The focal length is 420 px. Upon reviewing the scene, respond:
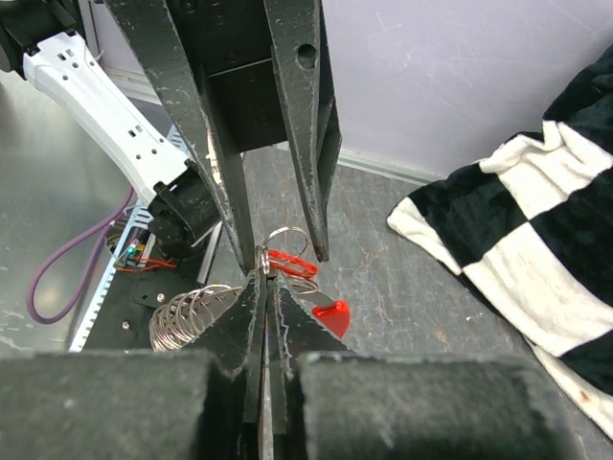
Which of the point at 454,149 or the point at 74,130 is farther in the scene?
the point at 454,149

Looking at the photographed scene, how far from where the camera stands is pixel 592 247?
515 millimetres

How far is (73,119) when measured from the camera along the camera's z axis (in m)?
0.631

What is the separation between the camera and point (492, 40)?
0.604 m

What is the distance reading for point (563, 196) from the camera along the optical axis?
536mm

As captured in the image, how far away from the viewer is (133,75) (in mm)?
719

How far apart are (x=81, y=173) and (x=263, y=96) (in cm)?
49.8

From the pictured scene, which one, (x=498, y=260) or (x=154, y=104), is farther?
(x=154, y=104)

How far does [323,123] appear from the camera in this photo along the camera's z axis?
0.594 ft

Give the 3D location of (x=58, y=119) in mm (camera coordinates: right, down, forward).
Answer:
(-393, -176, 624)

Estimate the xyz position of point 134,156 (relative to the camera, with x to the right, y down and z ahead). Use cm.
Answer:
(-18.2, -7.8, 42.4)

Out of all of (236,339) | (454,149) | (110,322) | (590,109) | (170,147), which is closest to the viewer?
(236,339)

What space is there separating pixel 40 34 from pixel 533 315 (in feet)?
2.226

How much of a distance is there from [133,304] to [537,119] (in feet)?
2.210

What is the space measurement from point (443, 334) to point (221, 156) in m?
0.513

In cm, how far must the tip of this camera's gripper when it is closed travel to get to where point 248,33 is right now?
10.2

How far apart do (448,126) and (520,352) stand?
1.227 ft

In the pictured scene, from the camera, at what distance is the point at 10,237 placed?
1.668 ft

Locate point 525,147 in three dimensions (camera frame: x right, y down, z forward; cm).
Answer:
(29.8, -11.3, 59.1)

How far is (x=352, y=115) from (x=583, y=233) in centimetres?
38.8

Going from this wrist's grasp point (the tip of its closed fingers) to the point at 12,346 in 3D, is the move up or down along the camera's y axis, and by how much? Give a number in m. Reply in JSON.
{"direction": "down", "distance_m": 0.116}

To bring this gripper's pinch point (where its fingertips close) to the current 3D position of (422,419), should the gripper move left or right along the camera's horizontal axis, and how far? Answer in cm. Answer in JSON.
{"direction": "right", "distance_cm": 2.3}

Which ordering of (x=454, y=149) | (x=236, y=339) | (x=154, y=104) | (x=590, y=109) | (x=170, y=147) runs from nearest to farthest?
(x=236, y=339) < (x=170, y=147) < (x=590, y=109) < (x=154, y=104) < (x=454, y=149)

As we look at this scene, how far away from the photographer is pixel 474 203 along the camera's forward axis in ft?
2.086

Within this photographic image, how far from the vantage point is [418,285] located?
2.055 feet

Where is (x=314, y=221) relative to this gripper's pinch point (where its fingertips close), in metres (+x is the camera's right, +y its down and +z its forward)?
(0.017, -0.020, 0.017)

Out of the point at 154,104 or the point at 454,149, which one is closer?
the point at 154,104
